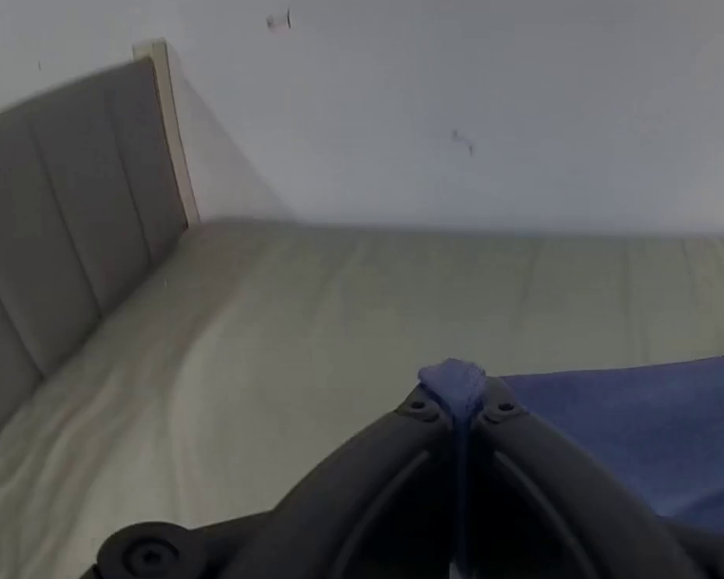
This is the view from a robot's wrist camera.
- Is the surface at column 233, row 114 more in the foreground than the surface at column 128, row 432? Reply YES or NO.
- NO.
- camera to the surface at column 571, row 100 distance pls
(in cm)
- That's 63.9 centimeters.
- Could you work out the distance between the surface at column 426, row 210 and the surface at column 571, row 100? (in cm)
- The distance is about 34.2 centimeters.
